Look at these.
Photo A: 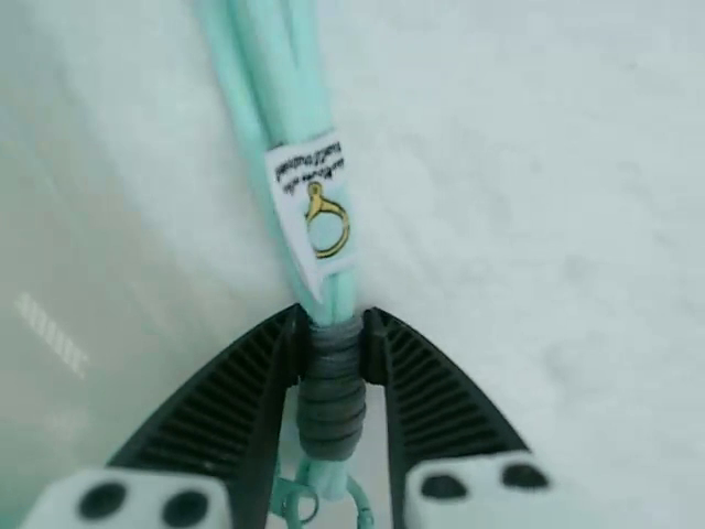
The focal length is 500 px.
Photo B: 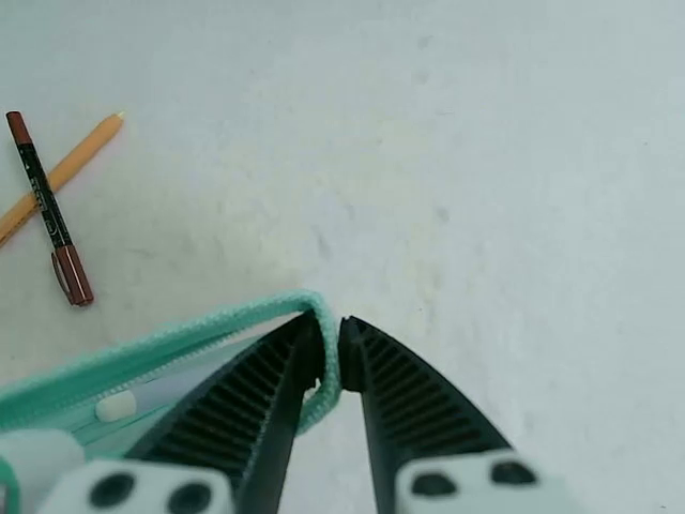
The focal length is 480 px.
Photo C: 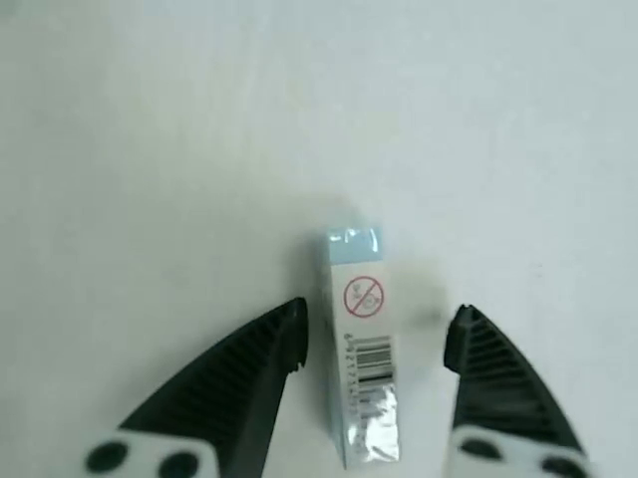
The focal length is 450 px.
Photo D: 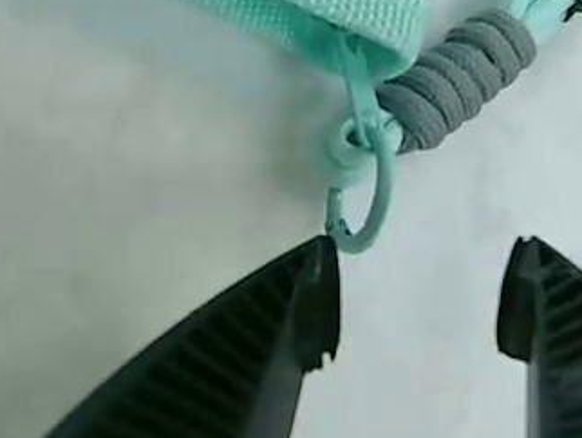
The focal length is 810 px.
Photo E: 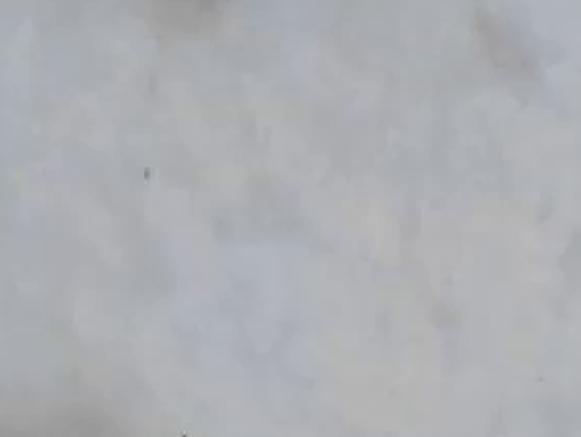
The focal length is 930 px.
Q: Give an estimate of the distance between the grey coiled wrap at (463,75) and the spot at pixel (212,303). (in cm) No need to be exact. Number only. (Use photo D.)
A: 7
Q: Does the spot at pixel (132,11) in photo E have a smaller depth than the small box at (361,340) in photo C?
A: no
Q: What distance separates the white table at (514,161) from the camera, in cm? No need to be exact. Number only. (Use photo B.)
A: 33
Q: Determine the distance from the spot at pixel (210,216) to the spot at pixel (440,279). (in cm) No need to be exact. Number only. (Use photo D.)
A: 5
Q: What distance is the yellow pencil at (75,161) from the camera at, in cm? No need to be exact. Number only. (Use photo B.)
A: 33
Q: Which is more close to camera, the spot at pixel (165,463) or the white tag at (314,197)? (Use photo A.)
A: spot at pixel (165,463)
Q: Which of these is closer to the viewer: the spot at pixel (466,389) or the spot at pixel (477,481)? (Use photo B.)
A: spot at pixel (477,481)
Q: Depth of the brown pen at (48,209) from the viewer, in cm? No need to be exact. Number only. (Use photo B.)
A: 32
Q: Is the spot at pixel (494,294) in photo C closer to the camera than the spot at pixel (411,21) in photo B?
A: yes
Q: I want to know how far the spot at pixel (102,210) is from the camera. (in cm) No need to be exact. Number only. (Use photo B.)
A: 33
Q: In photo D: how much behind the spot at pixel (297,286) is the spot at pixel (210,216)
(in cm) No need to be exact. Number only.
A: 3
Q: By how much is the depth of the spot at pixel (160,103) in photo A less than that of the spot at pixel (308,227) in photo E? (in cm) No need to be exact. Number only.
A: 3
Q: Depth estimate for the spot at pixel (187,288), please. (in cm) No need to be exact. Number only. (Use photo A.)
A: 13
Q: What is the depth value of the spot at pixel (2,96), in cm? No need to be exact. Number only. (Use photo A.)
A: 12
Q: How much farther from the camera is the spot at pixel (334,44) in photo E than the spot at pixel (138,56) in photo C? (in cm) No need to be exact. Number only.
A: 2
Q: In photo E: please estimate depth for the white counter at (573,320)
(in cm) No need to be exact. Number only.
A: 15
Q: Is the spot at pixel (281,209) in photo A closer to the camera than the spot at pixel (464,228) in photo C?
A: yes
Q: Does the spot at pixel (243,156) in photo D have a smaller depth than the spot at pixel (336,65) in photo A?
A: no
